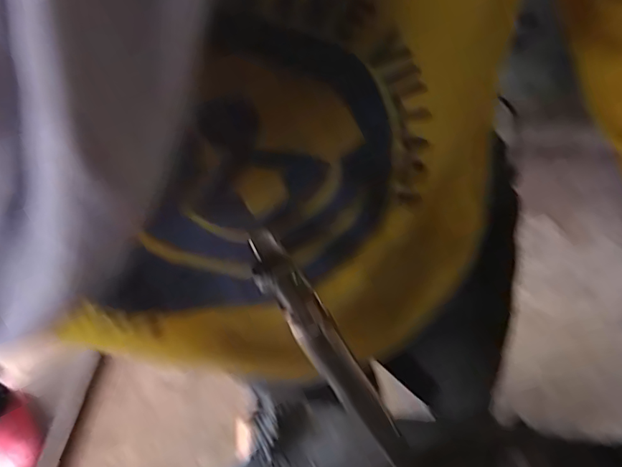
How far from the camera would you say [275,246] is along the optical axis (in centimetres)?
22.2

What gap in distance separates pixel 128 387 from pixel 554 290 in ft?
3.539

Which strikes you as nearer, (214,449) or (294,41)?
(294,41)

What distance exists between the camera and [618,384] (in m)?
1.093

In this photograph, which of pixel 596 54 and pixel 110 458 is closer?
pixel 596 54

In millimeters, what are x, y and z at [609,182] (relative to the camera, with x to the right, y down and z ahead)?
(840, -146, 1378)

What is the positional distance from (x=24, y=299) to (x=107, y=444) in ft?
3.997

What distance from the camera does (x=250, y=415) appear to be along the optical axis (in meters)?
0.629

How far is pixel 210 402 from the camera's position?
1.222m

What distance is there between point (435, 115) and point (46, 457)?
130.1 cm

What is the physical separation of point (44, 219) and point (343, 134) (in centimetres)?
10.9

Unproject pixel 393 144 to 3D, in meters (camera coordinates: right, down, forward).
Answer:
(0.036, -0.037, 0.219)

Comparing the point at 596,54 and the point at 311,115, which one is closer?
the point at 311,115

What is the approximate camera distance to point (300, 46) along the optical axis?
0.560 feet

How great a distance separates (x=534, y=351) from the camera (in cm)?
118.6

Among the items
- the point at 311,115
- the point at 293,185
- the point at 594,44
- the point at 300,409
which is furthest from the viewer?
the point at 300,409

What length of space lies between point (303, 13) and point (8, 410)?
1357 mm

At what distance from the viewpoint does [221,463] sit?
1145 millimetres

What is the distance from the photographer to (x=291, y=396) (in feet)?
1.118

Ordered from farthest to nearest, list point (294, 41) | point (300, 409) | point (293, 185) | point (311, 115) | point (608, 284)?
point (608, 284), point (300, 409), point (293, 185), point (311, 115), point (294, 41)

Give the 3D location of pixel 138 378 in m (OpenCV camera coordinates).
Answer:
(-0.404, 0.348, 1.287)

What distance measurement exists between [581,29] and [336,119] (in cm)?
15.1

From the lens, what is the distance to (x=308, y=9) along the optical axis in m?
0.162
